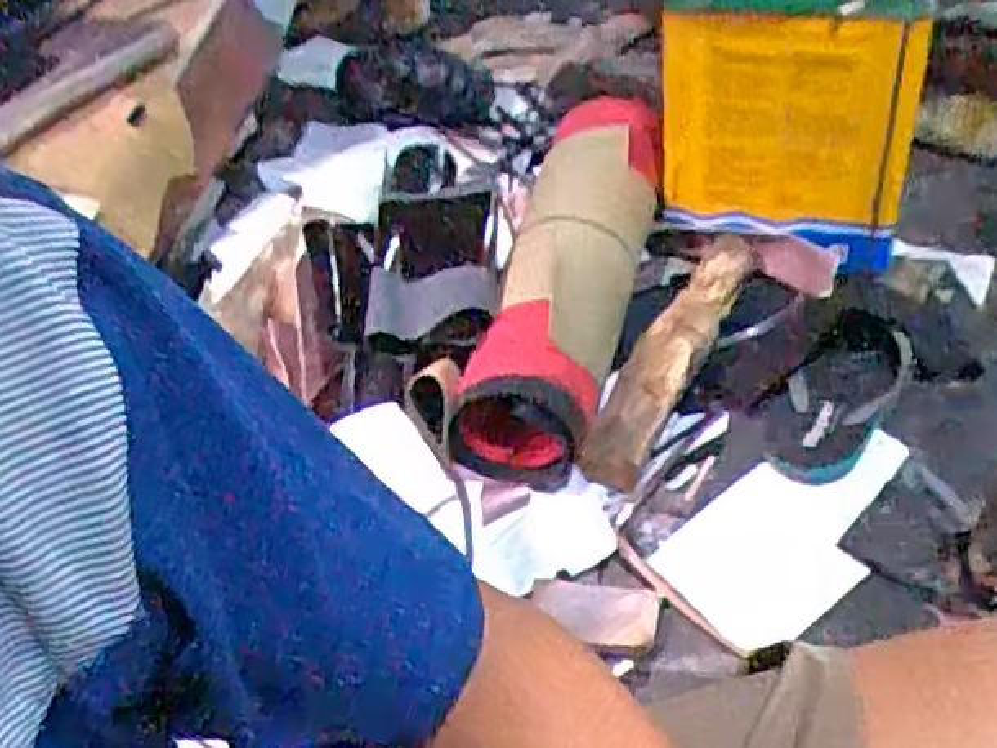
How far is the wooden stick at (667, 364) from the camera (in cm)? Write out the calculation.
Edge pixels: (735, 235), (596, 483)
True size ≈ 26.5 cm
Size in pixels = sqrt((735 - 596)^2 + (483 - 235)^2) = 284 px
Focal length ≈ 1020 px
Depth = focal length * true size / size in pixels = 1020 * 26.5 / 284 = 95.2 cm
